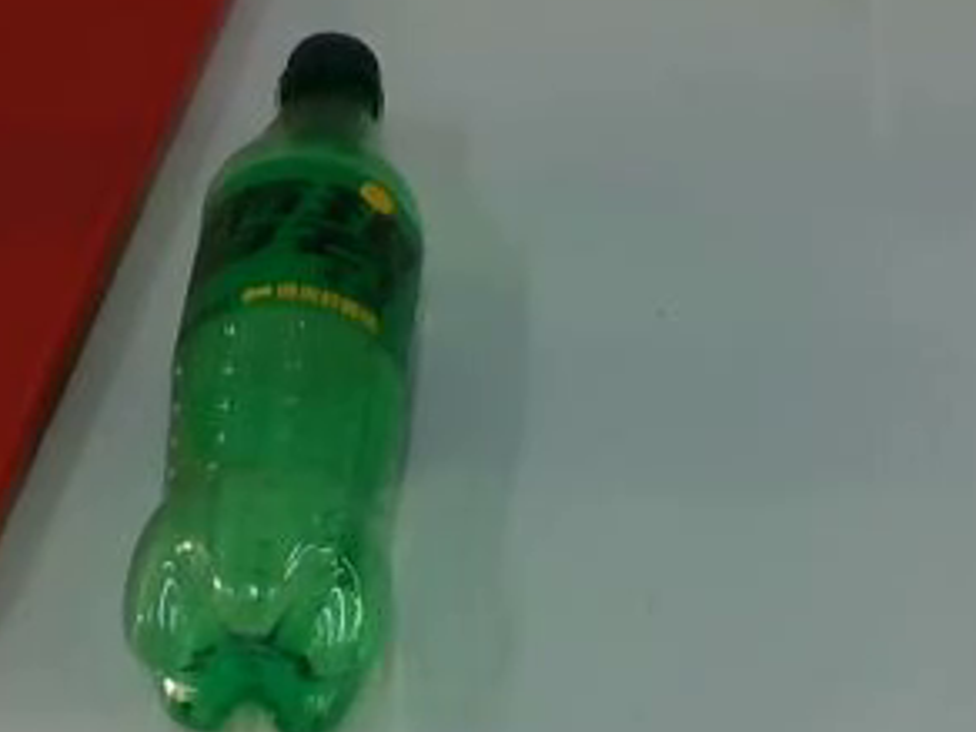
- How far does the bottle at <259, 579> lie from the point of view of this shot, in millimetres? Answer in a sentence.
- Relative to the camera, the bottle at <259, 579> sits at a depth of 462mm.
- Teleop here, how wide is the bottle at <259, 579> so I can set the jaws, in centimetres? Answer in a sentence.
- The breadth of the bottle at <259, 579> is about 5.9cm.
